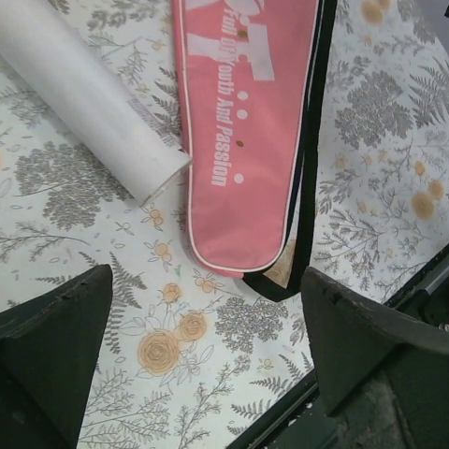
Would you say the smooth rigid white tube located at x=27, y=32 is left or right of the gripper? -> left
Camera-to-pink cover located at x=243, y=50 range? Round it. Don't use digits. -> forty-three centimetres
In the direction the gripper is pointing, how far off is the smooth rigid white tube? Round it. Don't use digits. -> twenty-four centimetres
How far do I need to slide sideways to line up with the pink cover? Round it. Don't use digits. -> right by four centimetres
